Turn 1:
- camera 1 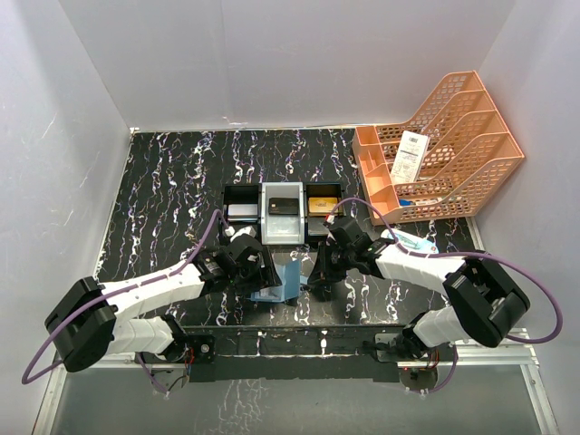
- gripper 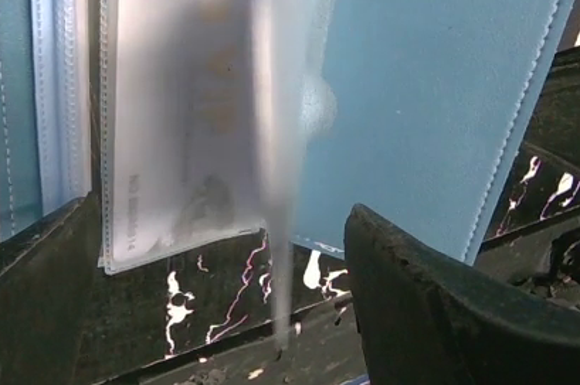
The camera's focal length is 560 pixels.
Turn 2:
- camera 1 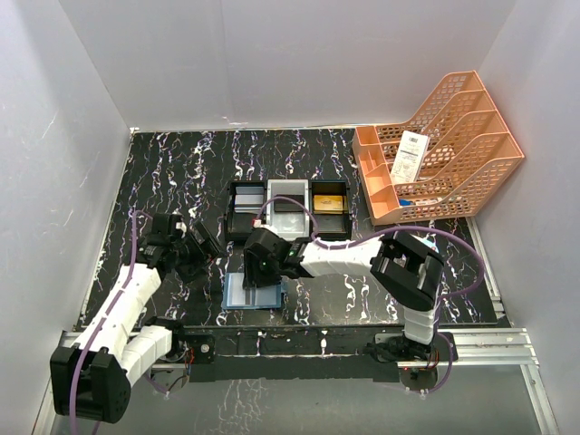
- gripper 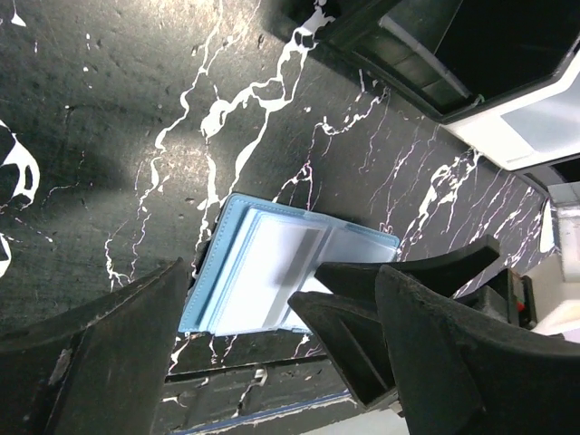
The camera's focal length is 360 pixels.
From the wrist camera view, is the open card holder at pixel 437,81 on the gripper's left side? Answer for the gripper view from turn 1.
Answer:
No.
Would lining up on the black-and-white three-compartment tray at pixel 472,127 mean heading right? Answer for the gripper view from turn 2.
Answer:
Yes.
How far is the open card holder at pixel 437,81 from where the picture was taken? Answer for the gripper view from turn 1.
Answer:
Somewhere near 15.3cm.
